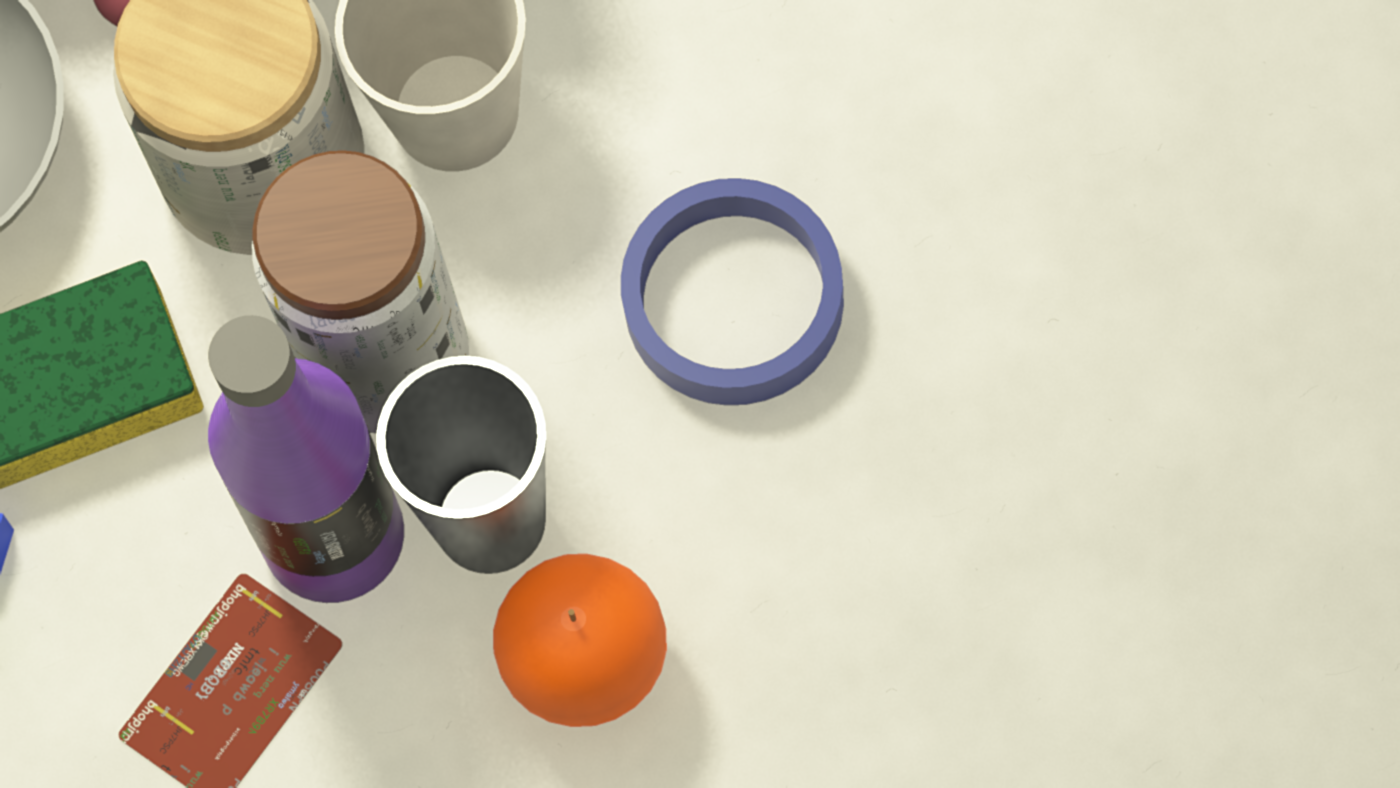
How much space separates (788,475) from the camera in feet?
6.103

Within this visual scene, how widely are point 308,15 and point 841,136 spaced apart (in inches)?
9.69

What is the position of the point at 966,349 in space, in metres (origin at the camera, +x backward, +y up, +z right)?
(-1.873, 0.019, 0.111)

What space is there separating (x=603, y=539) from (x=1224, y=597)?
10.07 inches

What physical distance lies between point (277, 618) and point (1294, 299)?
44.2 centimetres

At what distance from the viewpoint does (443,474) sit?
6.053ft

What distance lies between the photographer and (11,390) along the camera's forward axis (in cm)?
185.7

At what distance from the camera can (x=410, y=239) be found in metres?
1.737

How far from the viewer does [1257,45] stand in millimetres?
1909

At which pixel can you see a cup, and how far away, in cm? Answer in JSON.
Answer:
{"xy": [438, 73], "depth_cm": 192.1}

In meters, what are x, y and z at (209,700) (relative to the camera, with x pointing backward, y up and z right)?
(-1.843, -0.126, -0.201)

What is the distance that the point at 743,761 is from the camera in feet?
5.981

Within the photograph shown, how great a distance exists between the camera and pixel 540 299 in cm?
189.0

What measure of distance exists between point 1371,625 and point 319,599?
430 millimetres

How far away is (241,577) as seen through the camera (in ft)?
6.097

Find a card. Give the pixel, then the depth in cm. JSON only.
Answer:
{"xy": [230, 687], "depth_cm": 184.4}
